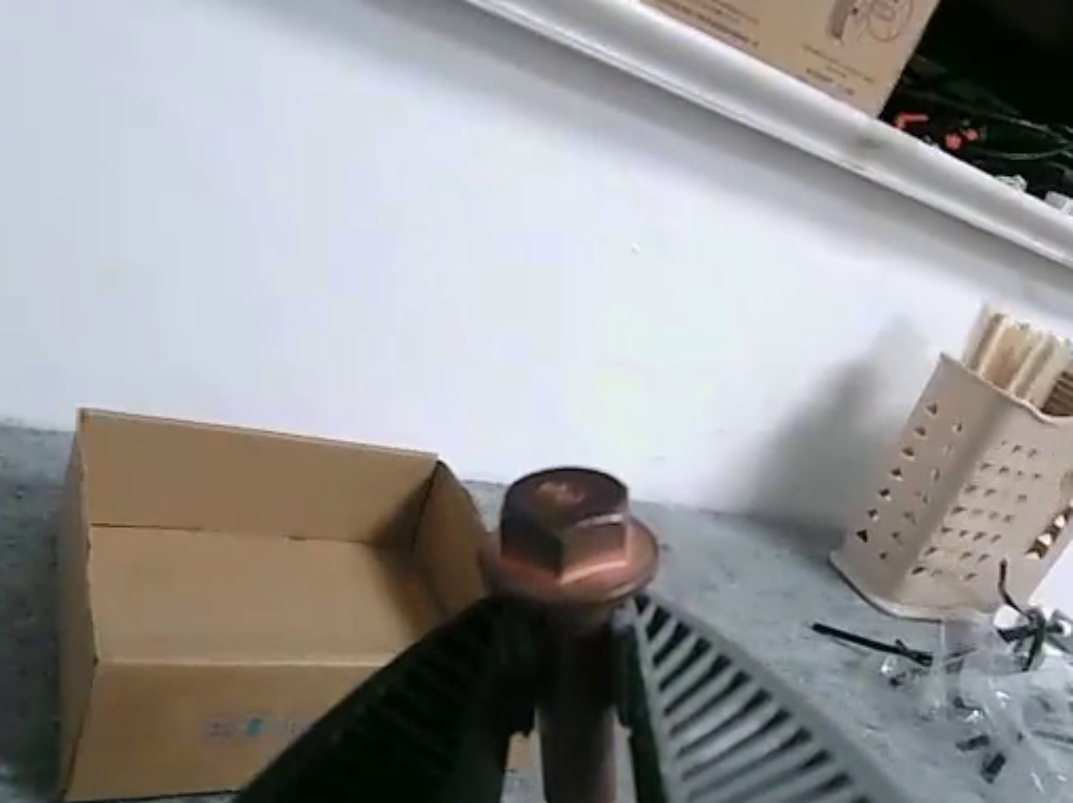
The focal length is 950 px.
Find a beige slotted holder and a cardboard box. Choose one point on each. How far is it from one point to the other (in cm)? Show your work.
Beige slotted holder: pixel (987, 480), depth: about 57.8 cm
Cardboard box: pixel (838, 24), depth: about 52.2 cm
Offset in the image plane: about 27.2 cm
Depth offset = 57.8 - 52.2 = 5.6 cm
Straight-line distance = sqrt(offset in the image plane^2 + depth offset^2) = sqrt(27.2^2 + 5.6^2) = 27.8 cm
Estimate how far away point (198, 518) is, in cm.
39.6
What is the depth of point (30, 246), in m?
0.400
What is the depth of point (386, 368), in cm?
49.9
